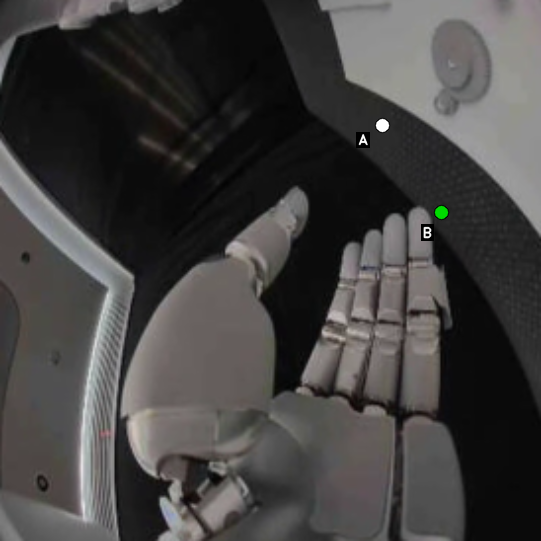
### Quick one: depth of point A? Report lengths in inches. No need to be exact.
The camera sees point A at a depth of 10 inches.

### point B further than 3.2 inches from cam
yep

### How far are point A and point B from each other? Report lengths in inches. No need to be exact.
From point A to point B it is 5 inches.

